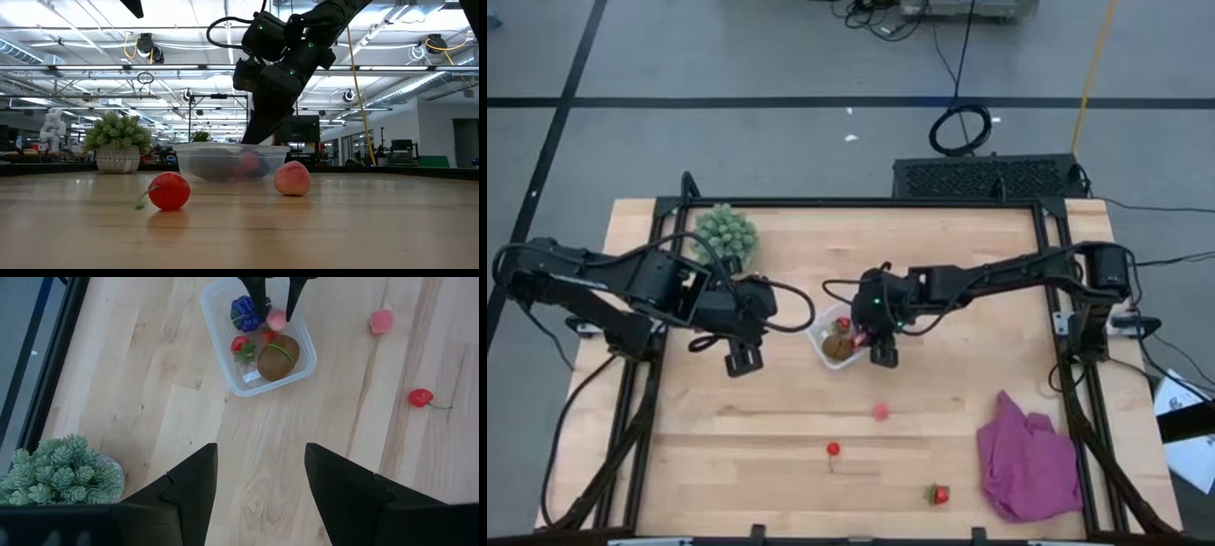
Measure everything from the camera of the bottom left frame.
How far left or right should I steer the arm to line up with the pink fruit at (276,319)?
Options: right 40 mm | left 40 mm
right 40 mm
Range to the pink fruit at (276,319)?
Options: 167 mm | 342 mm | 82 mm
342 mm
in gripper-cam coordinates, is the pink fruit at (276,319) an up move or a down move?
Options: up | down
up
